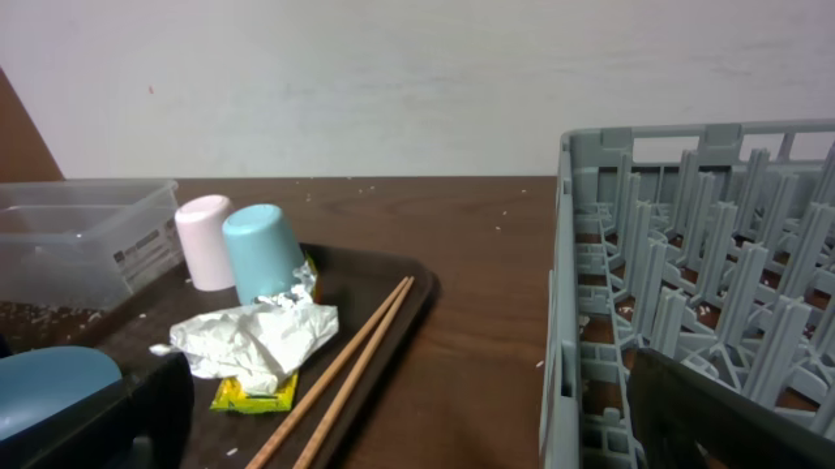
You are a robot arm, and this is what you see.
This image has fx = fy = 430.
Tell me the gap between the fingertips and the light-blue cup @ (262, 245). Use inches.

roughly 12.3 in

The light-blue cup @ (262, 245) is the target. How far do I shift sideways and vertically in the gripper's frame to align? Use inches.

left 5.4 in / down 3.8 in

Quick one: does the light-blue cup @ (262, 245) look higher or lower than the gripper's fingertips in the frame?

higher

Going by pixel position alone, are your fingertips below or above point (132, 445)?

above

